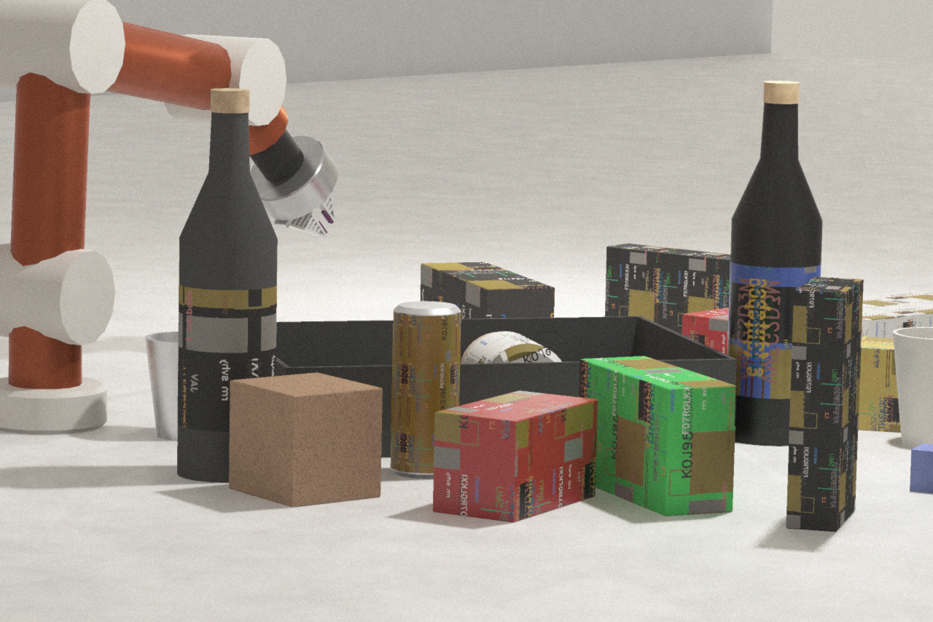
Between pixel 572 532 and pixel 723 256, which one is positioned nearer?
pixel 572 532

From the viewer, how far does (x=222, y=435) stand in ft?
8.801

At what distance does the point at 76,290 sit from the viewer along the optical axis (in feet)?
9.451

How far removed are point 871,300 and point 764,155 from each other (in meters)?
0.591

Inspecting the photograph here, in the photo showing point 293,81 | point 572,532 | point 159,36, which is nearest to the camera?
point 572,532

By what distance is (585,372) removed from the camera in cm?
270.8

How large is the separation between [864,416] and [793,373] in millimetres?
463

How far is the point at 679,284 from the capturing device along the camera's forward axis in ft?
11.466

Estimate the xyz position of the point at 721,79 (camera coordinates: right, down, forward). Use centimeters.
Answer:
(53.7, -48.8, 734.0)

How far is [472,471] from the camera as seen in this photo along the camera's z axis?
2567 mm

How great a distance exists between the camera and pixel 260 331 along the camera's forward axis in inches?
105.63

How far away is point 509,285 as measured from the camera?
10.859ft

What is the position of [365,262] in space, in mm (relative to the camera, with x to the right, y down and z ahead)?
(-118, -57, 4086)

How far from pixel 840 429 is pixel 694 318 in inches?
25.42

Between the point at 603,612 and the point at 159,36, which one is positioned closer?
the point at 603,612

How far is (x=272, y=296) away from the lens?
269.3 cm

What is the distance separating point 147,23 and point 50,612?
14.671 ft
